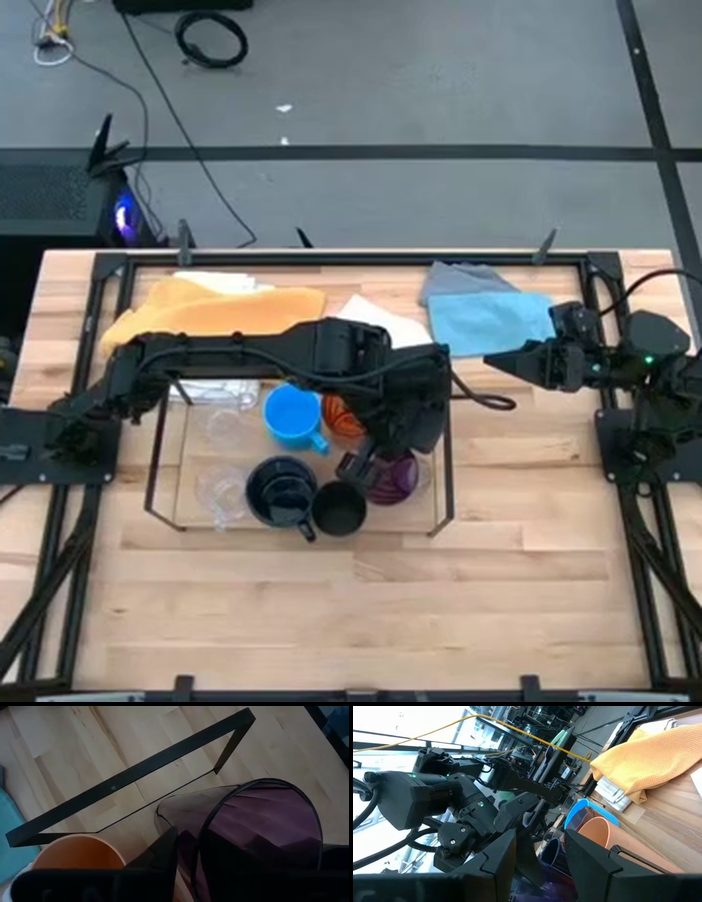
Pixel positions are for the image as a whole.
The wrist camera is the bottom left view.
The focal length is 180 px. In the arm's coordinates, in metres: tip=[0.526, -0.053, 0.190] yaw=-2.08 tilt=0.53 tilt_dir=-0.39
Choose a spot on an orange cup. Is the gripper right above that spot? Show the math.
Orange cup: pixel (76, 853)
Spot straight below the gripper: (190, 837)
Error right in the image ≈ -0.107 m
Error up in the image ≈ -0.015 m
Image right, in the arm's axes = (cos(yaw), sin(yaw)) = (cos(-2.08), sin(-2.08)) = (-0.487, -0.873)
Image up, in the arm's axes = (-sin(yaw), cos(yaw)) = (0.873, -0.487)
Move = error right × image right + error up × image up = -0.107 × (-0.487, -0.873) + (-0.015) × (0.873, -0.487) = (0.039, 0.101) m
Goal = tip + move = (0.526, -0.053) + (0.039, 0.101) = (0.565, 0.048) m
Length of the move = √(0.039² + 0.101²) = 0.108 m
Lined up (within 0.02 m)? 0.108 ≥ 0.02, so no
